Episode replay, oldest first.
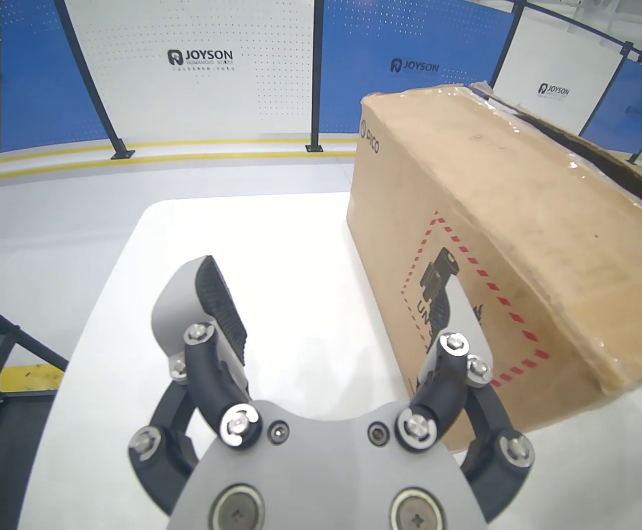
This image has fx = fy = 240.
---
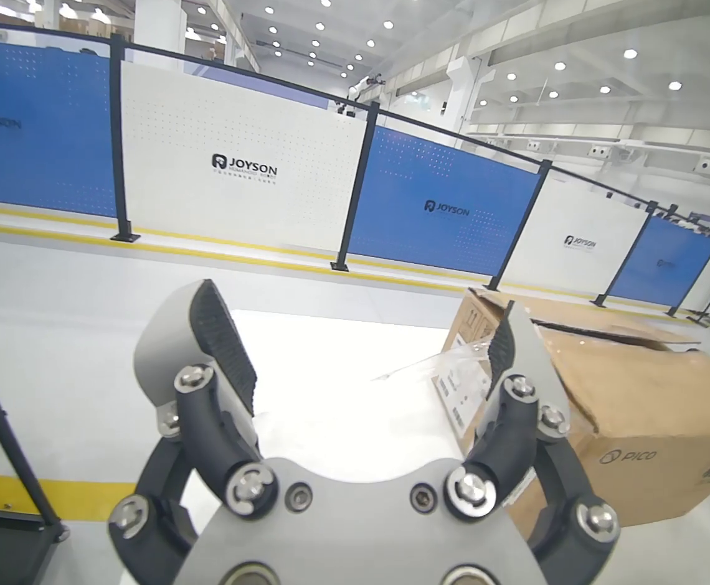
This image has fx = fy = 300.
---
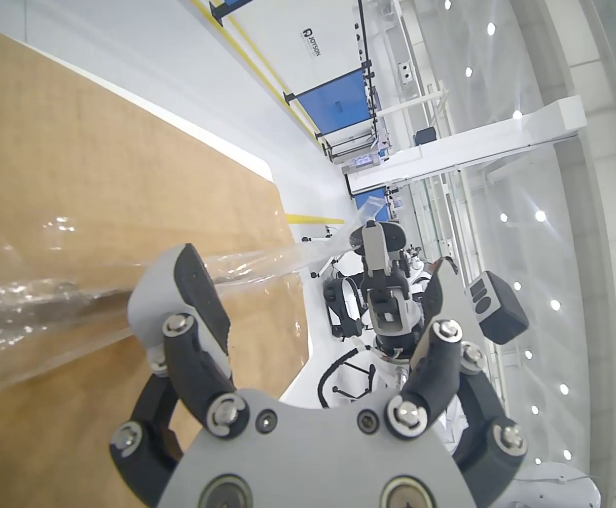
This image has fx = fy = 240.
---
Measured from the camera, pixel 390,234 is 29.2 cm away.
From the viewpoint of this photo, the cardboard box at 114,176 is 13.1 cm away.
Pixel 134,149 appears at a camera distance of 14.6 cm.
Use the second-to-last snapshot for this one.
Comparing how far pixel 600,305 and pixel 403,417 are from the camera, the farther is pixel 600,305.
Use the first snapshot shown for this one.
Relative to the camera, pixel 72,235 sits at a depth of 114.8 cm.
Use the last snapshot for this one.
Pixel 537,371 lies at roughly 595.4 cm from the camera.
